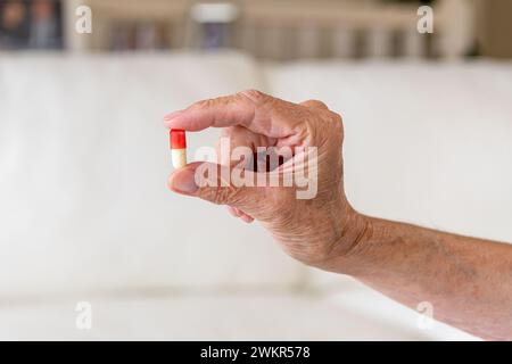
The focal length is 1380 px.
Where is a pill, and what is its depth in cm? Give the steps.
Location: (178, 147)
Opposite edges: (176, 129), (180, 167)
Span in pixels = √((180 - 176)² + (167 - 129)²) = 38 px
Actual span ≈ 1.9 cm
Distance = focal length · actual span / span in pixels = 1380 · 1.9 / 38 = 69.0 cm
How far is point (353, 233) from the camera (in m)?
0.770
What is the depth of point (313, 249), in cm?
75.4
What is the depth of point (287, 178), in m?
0.710
